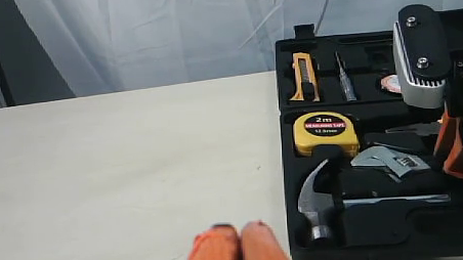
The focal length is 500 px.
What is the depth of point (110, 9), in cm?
72.8
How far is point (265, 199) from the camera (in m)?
0.467
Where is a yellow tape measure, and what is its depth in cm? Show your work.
Location: (314, 128)
Edges: (294, 133), (355, 134)
Size in the image = sqrt((355 - 294)^2 + (134 - 133)^2) = 61 px
Physical size: about 5.6 cm
Distance from the camera = focal length * physical size / size in the image = 500 * 5.6 / 61 = 45.9 cm
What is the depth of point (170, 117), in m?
0.633
